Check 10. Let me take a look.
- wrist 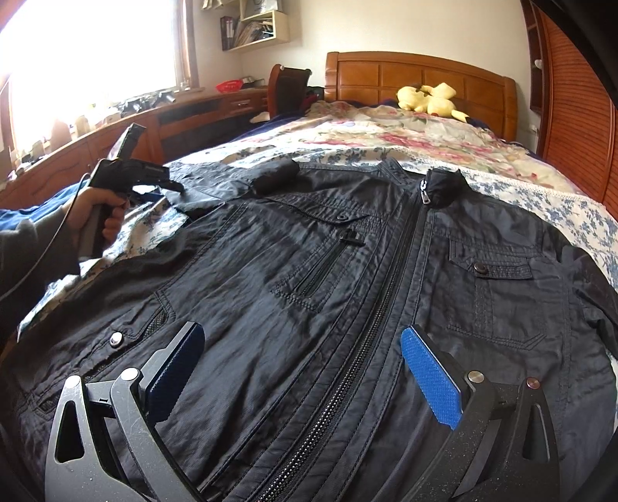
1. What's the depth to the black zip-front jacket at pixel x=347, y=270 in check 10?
214 mm
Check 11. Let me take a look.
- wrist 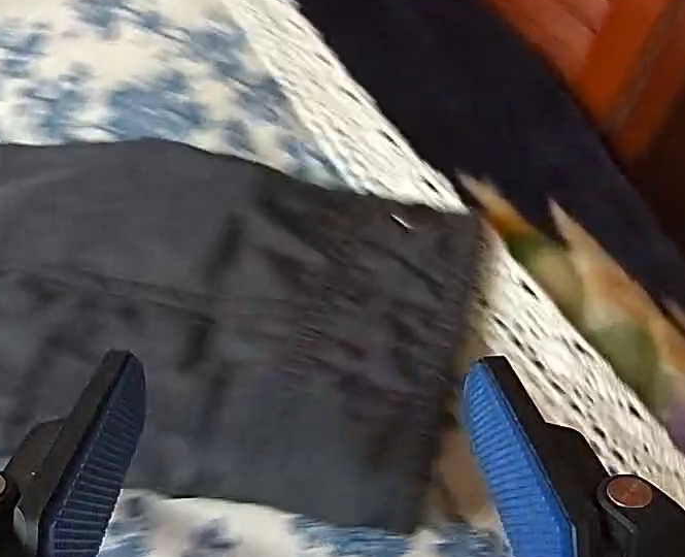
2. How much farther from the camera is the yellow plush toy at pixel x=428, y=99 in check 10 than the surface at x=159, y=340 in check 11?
886 mm
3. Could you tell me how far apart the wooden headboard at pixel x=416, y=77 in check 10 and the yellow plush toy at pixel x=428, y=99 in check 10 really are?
251 mm
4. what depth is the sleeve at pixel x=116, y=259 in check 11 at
219 mm
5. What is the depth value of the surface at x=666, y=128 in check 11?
347 mm
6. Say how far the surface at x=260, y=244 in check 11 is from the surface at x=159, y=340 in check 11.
51 mm
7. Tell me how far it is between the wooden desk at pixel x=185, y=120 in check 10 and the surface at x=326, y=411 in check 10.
1431 mm
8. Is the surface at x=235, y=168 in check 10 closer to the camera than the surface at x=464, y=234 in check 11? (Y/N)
N
